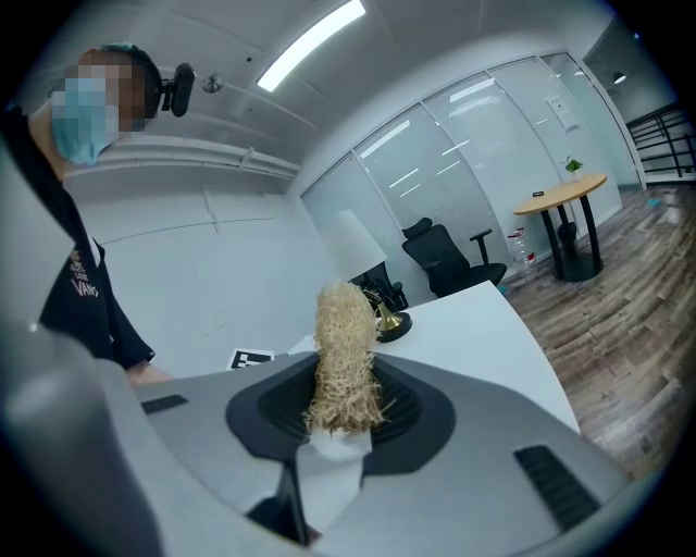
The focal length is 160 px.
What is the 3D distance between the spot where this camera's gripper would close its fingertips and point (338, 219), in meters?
0.384

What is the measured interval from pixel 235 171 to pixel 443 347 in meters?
3.030

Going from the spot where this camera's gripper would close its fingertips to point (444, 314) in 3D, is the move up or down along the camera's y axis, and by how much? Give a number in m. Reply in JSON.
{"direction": "down", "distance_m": 0.067}

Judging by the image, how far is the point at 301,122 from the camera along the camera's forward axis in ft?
6.845

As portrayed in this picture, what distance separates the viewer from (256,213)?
79.26 inches

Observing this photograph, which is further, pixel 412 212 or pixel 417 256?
pixel 412 212

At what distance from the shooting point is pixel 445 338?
32.8 centimetres

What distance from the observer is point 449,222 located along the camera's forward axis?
170.2 centimetres

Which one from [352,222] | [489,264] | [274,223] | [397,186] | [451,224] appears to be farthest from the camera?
[274,223]

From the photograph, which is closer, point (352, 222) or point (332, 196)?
point (352, 222)

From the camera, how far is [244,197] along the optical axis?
195.0 centimetres

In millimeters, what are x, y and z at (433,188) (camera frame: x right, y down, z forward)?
(1020, -993, 1678)

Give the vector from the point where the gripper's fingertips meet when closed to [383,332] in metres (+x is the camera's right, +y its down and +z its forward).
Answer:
(0.116, 0.124, 0.359)

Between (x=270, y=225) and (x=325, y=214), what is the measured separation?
0.839 m

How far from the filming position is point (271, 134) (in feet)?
6.903

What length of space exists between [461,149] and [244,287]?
2863 mm

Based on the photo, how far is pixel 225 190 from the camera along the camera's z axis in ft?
5.742

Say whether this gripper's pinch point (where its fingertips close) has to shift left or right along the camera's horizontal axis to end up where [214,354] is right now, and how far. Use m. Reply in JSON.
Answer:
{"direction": "left", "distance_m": 1.138}

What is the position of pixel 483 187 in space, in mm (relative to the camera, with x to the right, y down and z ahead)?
(1535, -960, 1402)

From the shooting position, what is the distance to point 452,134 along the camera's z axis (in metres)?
1.360

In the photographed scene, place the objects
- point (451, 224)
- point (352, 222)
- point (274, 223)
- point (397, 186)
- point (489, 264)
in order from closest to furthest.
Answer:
point (352, 222)
point (489, 264)
point (451, 224)
point (397, 186)
point (274, 223)

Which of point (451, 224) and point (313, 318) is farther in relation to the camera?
point (313, 318)

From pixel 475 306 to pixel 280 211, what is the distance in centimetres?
263.7

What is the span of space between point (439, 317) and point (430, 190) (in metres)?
1.832

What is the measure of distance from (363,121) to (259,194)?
1829 millimetres

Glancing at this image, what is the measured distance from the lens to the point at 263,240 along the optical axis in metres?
1.955

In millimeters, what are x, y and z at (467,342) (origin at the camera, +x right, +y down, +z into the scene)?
(247, 142, 278)
